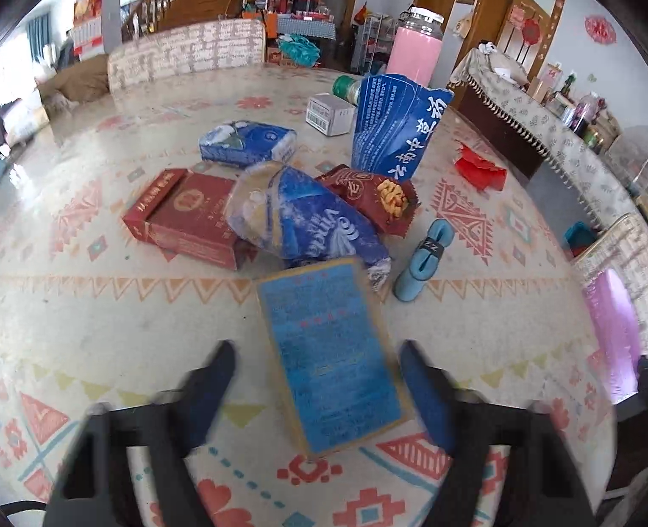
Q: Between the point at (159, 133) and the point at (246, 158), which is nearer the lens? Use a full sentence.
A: Comparing the point at (246, 158) with the point at (159, 133), the nearer to the camera is the point at (246, 158).
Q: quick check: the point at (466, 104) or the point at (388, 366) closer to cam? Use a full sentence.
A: For the point at (466, 104) versus the point at (388, 366), closer to the camera is the point at (388, 366).
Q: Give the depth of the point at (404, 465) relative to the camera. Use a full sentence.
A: Relative to the camera, the point at (404, 465) sits at a depth of 10.1 cm.
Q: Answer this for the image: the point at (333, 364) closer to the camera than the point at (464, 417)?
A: no
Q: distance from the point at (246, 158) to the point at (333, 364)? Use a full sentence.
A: The straight-line distance between the point at (246, 158) and the point at (333, 364) is 16.9 cm.
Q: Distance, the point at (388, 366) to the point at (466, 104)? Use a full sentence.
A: The segment joining the point at (388, 366) and the point at (466, 104) has a length of 170.6 cm.
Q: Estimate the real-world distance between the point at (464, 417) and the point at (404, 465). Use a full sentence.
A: As the crow flies, the point at (464, 417) to the point at (404, 465) is 7.1 cm.
